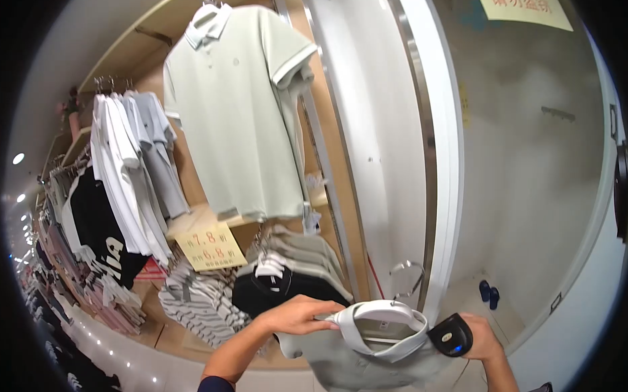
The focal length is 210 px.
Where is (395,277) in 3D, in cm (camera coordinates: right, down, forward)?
(58.9, 59.8, 133.3)

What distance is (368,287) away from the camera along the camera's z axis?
133.7 cm

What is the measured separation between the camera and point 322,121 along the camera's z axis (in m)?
0.88

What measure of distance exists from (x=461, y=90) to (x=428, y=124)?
822 millimetres

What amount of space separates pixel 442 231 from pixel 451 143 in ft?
1.04

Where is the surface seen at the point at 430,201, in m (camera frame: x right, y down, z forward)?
(0.381, 0.020, 0.593)

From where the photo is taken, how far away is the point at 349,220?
109.8cm

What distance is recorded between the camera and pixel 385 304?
28.1cm

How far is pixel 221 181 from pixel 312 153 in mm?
466

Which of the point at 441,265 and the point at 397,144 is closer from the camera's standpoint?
the point at 441,265

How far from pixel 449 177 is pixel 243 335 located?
0.66 m

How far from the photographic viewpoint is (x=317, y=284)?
2.617 ft

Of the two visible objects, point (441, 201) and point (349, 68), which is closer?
point (441, 201)

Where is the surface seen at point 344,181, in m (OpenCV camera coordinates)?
(0.150, -0.073, 0.987)

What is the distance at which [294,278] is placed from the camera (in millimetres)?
775

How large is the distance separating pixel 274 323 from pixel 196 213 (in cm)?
77.4

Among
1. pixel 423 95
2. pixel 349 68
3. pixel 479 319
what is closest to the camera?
pixel 479 319

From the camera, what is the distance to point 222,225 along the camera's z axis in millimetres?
729

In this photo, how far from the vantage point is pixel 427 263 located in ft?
2.33

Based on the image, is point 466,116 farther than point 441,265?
Yes

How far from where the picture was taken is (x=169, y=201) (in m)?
0.87

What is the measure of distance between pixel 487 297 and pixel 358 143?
6.384 feet

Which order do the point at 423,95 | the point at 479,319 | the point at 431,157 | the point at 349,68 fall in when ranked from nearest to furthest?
the point at 479,319, the point at 423,95, the point at 431,157, the point at 349,68
